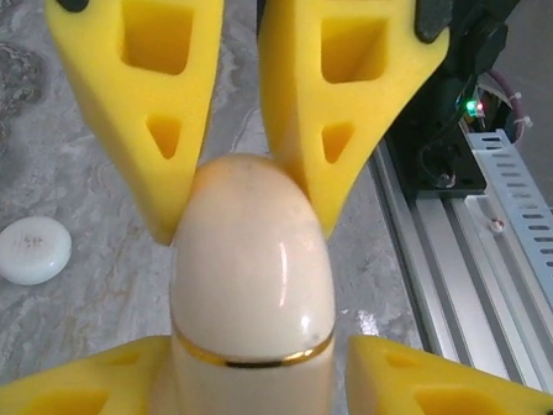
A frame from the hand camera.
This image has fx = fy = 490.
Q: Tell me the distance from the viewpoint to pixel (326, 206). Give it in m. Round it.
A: Around 0.08 m.
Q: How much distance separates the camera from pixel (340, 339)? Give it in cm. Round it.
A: Close to 32 cm.
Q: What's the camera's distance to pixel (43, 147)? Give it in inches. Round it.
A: Close to 15 in.
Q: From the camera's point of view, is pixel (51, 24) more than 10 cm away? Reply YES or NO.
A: NO
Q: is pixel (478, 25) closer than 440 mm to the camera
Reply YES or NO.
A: YES
